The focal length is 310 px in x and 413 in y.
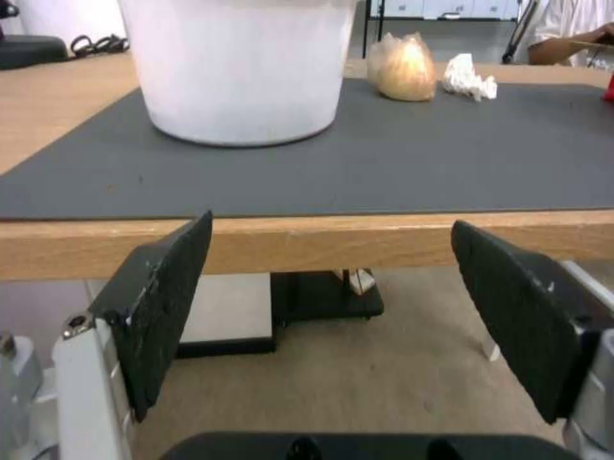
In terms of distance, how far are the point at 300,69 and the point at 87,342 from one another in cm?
22.0

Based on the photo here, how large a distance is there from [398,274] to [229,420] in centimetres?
90.8

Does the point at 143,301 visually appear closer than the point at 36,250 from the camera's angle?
Yes

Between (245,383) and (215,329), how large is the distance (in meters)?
0.175

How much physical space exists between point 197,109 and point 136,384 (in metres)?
0.202

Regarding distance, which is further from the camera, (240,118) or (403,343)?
(403,343)

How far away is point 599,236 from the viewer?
0.200 meters

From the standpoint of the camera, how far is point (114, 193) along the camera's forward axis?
19.9 centimetres

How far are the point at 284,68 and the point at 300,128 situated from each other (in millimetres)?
44

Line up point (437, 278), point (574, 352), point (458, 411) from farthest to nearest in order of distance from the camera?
1. point (437, 278)
2. point (458, 411)
3. point (574, 352)

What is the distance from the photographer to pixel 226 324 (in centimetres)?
108.5

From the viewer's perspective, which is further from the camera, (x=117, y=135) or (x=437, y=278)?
(x=437, y=278)

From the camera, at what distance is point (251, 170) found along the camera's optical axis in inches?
9.29

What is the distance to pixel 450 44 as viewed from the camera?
9.163 ft

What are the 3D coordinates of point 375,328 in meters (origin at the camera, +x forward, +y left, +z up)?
(1.223, -0.271, -0.281)

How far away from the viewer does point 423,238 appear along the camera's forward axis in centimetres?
19.0

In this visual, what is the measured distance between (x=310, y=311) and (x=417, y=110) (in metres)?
0.904

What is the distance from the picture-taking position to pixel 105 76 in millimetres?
472

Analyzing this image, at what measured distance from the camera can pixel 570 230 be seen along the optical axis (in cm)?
19.8

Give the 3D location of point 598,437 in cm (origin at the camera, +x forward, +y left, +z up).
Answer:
(7.2, -6.7, -3.6)

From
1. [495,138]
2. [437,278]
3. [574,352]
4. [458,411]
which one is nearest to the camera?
[574,352]

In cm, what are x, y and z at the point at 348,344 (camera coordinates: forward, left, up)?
(115.9, -15.5, -31.2)

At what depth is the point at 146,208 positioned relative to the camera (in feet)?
0.616
